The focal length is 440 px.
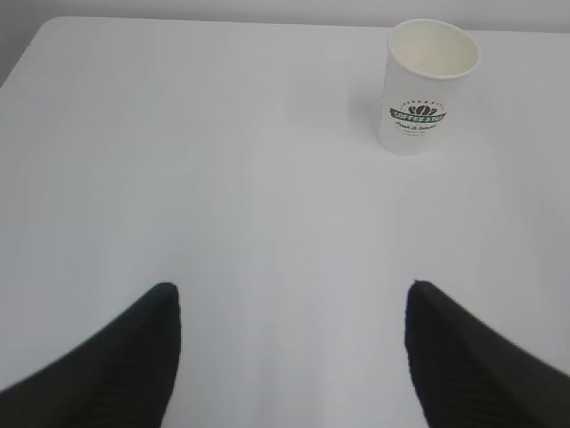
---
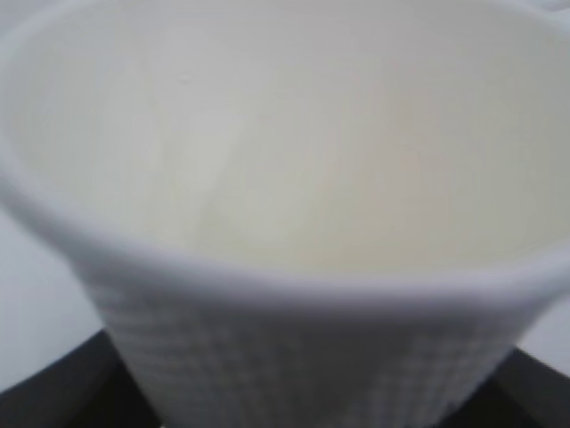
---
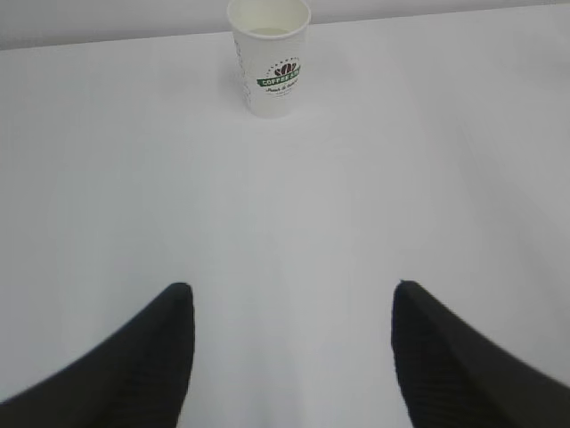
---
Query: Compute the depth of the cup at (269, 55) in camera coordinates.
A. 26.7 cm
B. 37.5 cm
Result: B. 37.5 cm
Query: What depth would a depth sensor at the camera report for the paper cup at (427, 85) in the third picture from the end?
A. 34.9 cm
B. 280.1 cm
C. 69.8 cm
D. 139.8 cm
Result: A. 34.9 cm
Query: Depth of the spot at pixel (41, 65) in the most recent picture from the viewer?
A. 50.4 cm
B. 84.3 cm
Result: A. 50.4 cm
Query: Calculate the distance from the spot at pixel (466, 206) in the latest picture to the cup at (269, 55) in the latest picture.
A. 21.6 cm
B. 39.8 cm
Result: A. 21.6 cm
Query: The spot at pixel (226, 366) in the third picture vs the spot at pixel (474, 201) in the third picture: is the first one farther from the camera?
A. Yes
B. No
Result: B. No
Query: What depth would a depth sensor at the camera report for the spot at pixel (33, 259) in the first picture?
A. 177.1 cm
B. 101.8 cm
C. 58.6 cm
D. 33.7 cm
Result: D. 33.7 cm
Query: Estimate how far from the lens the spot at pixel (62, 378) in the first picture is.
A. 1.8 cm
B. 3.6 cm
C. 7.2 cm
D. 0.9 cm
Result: C. 7.2 cm
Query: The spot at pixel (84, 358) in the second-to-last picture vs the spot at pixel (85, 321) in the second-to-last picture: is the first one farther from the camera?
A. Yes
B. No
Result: B. No
